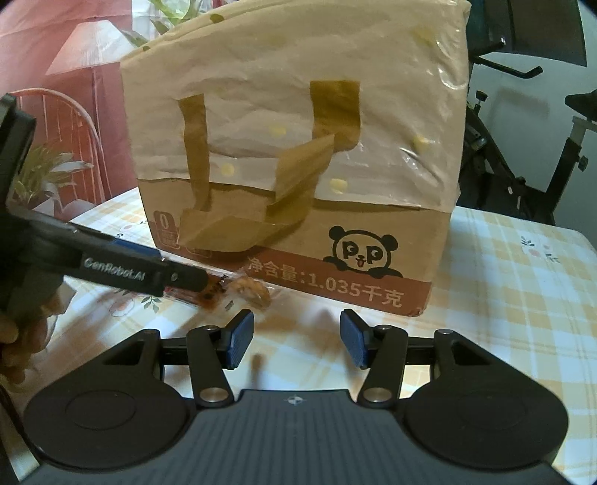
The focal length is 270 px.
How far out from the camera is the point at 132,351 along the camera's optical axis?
73 millimetres

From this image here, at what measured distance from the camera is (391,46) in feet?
0.361

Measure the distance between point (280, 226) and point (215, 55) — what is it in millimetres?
128

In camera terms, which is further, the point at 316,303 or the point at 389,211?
the point at 316,303

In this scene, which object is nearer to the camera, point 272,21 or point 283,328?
point 272,21

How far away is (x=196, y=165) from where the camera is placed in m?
0.205

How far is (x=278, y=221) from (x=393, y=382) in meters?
0.136

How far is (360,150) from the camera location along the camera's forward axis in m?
0.147

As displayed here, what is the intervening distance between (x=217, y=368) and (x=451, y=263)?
0.247 metres

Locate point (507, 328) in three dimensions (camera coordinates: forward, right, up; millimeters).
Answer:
(162, 164, -65)

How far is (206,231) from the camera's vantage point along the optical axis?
0.175m

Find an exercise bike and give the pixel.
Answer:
(563, 169)

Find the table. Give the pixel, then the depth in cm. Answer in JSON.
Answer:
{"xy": [522, 299], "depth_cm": 18.6}

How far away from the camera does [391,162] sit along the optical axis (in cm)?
14.3

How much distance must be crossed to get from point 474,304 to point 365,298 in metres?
0.097

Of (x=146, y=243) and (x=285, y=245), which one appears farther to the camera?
(x=146, y=243)

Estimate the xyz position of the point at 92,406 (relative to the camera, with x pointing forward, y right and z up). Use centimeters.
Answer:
(4.2, -4.5, -3.6)

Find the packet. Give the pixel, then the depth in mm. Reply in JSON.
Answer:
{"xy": [212, 296], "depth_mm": 223}

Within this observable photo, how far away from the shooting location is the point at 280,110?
0.509 ft

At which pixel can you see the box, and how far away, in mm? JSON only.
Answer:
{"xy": [298, 149], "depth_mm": 136}

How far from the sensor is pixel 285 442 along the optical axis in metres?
0.042
